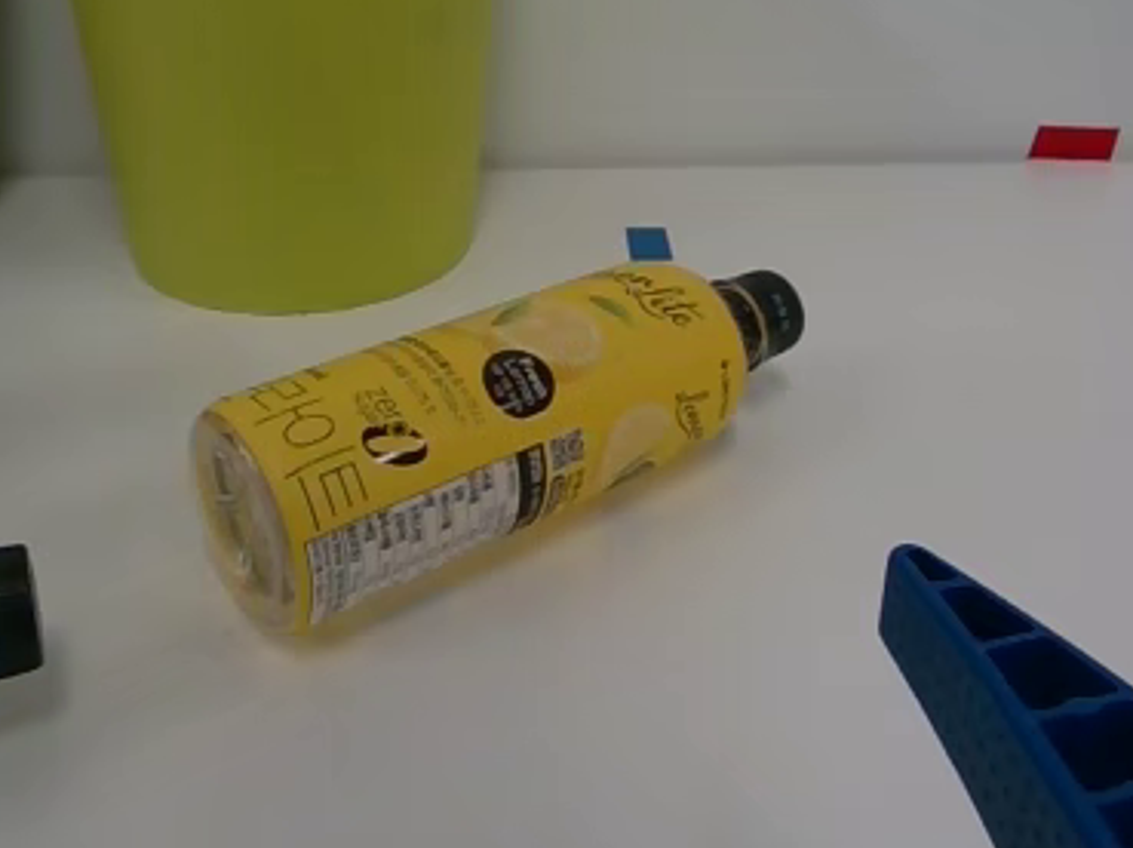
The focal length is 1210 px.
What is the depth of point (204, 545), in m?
0.36
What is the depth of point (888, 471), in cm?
38.8
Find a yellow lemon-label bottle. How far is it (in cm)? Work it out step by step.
Location: (489, 443)
Edges: (467, 318), (544, 529)
Size in the image = sqrt((544 - 467)**2 + (529 - 318)**2) = 225 px
Actual size ~ 6.5 cm
Depth = focal length * actual size / size in the image = 1210 * 6.5 / 225 = 35.0 cm
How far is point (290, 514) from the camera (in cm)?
29.0
